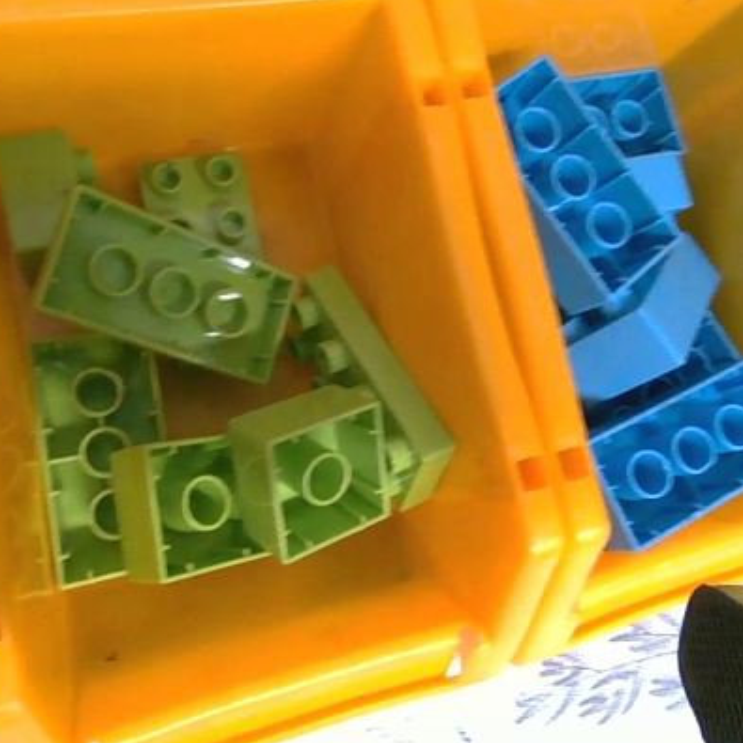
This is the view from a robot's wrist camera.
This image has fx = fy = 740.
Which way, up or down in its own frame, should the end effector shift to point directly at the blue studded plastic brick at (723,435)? Down
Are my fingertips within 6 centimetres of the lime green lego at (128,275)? No
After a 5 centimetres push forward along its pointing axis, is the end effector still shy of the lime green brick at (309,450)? Yes
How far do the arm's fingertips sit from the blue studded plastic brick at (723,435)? 16 centimetres
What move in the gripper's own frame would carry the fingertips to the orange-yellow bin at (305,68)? 0 centimetres left / 6 centimetres up / 13 centimetres forward
